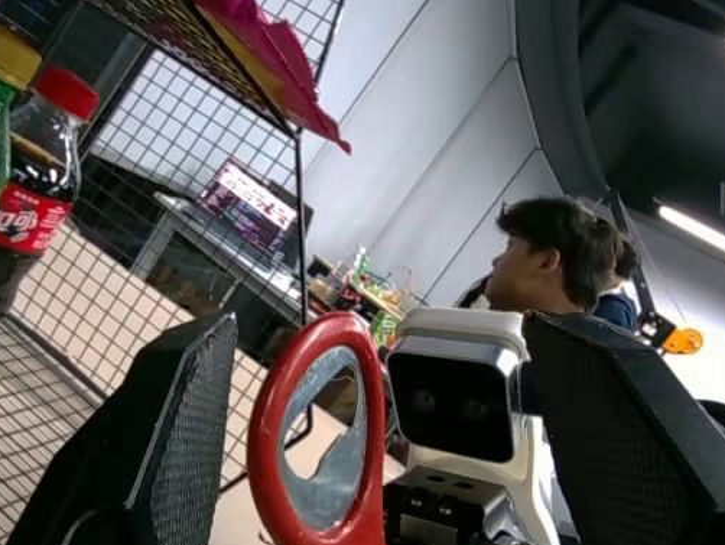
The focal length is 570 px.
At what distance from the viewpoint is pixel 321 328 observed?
9.3 cm

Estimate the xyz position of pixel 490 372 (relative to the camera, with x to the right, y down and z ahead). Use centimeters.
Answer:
(3.7, 2.9, 16.5)

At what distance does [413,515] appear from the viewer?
169mm

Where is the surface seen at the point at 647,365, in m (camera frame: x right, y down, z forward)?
(0.037, 0.012, 0.076)

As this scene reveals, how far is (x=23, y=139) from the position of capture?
27.7cm

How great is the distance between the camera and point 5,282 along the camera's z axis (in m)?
0.305

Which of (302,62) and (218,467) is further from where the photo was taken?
(302,62)

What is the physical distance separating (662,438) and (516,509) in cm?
14.5

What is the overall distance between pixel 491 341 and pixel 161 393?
120 mm

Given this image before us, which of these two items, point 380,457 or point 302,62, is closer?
point 380,457

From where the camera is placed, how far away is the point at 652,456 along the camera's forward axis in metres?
0.065

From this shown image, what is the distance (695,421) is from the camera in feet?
0.218

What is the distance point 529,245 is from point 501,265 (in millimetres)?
66

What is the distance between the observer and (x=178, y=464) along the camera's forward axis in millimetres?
68

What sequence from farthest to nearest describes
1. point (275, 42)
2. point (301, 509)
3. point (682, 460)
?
point (275, 42) > point (301, 509) > point (682, 460)

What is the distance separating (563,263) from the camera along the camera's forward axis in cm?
103.1

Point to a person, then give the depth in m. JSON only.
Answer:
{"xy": [555, 252], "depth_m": 1.033}

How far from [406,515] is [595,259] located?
95.2 cm
